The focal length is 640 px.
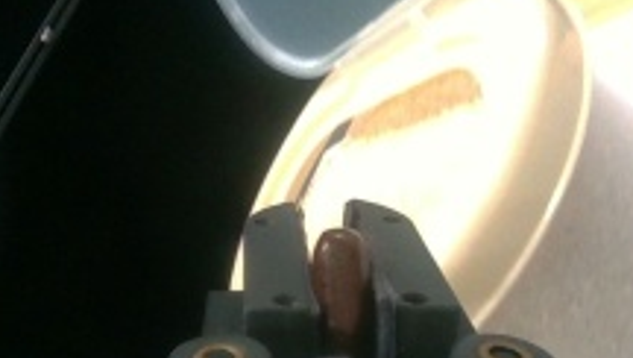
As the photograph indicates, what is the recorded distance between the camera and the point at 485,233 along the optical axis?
19.0cm

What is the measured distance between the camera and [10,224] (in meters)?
1.123

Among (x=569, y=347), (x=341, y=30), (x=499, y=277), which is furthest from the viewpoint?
(x=341, y=30)

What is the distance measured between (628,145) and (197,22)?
4.105 ft

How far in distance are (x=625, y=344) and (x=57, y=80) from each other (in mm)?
1188

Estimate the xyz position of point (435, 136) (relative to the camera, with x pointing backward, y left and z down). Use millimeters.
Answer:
(-274, -49, -17)

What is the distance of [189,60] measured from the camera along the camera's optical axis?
4.455 feet

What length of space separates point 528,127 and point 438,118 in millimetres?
85

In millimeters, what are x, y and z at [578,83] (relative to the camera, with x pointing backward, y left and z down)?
(-205, -80, -29)

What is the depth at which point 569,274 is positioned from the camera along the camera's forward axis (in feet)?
0.693

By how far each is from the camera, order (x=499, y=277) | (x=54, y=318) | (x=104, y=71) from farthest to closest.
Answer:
(x=104, y=71) > (x=54, y=318) > (x=499, y=277)

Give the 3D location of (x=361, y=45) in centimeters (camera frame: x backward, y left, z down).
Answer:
(-30.8, -2.1, -6.3)

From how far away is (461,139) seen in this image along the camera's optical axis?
0.840 ft

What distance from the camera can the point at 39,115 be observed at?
1.185 m

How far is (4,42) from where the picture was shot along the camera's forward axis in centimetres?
117.9

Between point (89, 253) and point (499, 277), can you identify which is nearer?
point (499, 277)

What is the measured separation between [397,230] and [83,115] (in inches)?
48.19

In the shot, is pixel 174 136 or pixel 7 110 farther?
pixel 174 136

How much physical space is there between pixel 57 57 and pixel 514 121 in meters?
1.189

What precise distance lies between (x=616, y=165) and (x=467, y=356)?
174 mm

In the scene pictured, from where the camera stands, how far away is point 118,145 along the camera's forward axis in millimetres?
1252

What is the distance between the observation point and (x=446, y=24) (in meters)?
0.259

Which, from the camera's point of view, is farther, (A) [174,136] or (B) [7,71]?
(A) [174,136]
